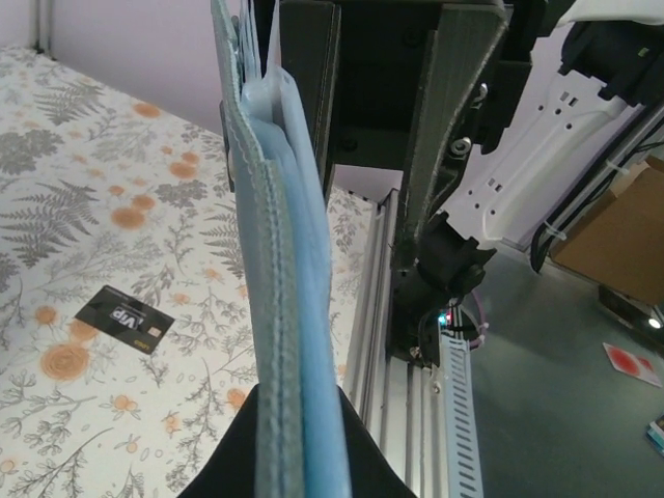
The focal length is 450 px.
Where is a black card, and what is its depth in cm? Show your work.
Location: (115, 311)
Edge pixels: (91, 301), (162, 337)
Span in pixels = sqrt((162 - 91)^2 + (337 - 301)^2) = 80 px
Physical span: about 8.3 cm
Depth = focal length * physical span / span in pixels = 450 * 8.3 / 80 = 46.7 cm
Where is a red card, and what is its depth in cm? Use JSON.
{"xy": [629, 363], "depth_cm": 71.2}
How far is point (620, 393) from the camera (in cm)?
65.5
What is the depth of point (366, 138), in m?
0.181
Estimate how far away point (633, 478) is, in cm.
54.1
